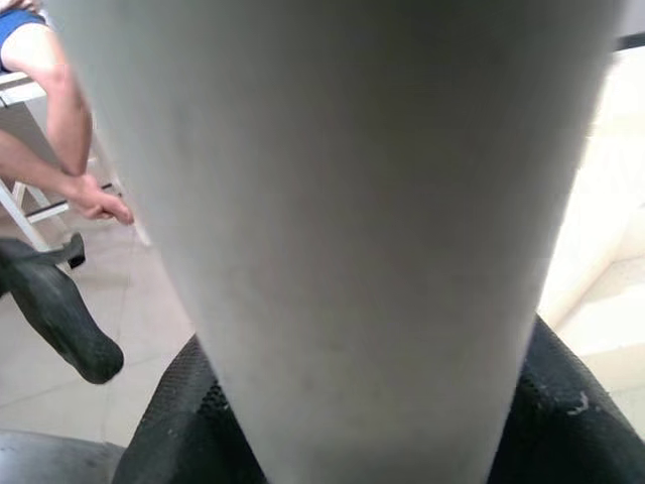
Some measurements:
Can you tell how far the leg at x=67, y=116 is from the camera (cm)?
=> 90.9 centimeters.
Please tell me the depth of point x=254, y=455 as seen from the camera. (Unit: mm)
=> 63 millimeters.
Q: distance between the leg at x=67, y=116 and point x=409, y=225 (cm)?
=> 107.7 centimeters.
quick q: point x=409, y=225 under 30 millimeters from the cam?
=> No.
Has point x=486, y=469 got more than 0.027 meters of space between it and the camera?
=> Yes.
